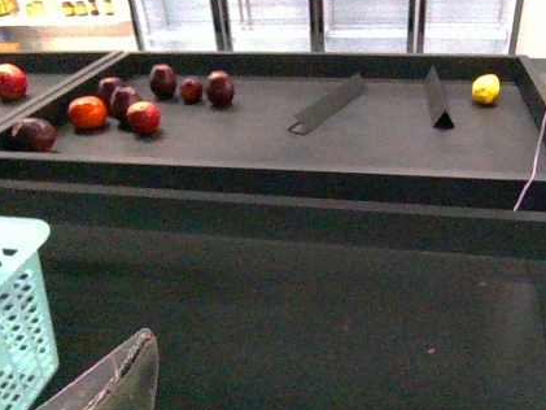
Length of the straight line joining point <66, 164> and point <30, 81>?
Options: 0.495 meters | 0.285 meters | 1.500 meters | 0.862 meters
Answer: 0.862 meters
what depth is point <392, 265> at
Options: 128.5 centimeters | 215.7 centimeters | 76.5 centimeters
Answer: 76.5 centimeters
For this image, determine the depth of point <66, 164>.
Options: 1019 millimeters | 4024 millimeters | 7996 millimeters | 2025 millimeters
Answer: 1019 millimeters
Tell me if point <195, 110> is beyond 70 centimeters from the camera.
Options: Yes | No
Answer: Yes
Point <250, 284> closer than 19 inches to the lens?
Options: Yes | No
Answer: No
